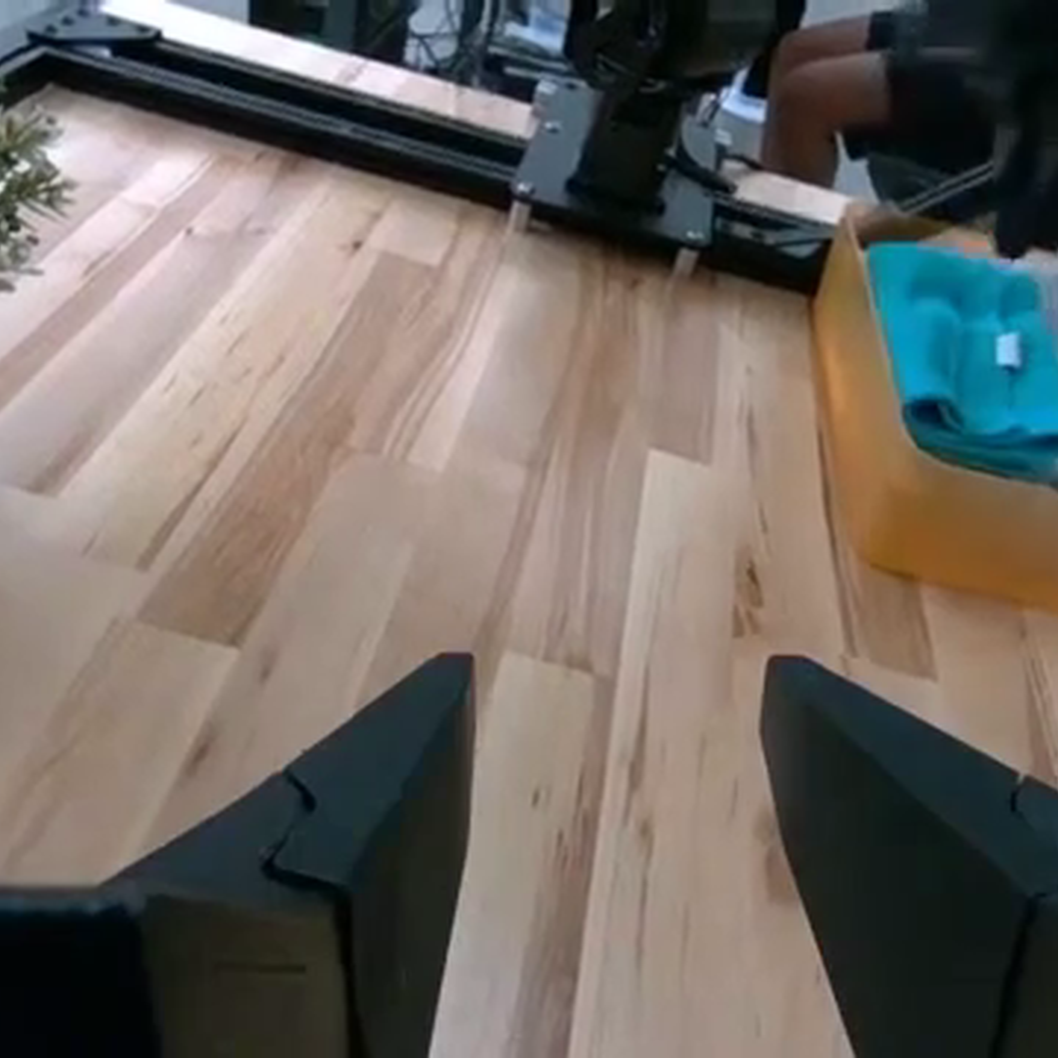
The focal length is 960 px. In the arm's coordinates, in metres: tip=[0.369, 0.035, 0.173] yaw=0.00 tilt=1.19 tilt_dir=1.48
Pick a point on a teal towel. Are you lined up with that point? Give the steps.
Teal towel: at (968, 339)
Going straight down, the gripper lands: below the picture
Gap right in the picture ≈ 0.225 m
Gap up in the picture ≈ 0.344 m
Picture right, in the arm's axes = (cos(yaw), sin(yaw)) = (cos(0.00), sin(0.00)) = (1.000, 0.000)
Picture up, in the arm's axes = (-sin(yaw), cos(yaw)) = (0.000, 1.000)
Move = gap right * picture right + gap up * picture up = 0.225 * (1.000, 0.000) + 0.344 * (0.000, 1.000) = (0.225, 0.344) m
Goal = tip + move = (0.369, 0.035) + (0.225, 0.344) = (0.594, 0.379) m
Length of the move = sqrt(0.225^2 + 0.344^2) = 0.411 m
Lined up (within 0.02 m)? 0.411 >= 0.02, so no
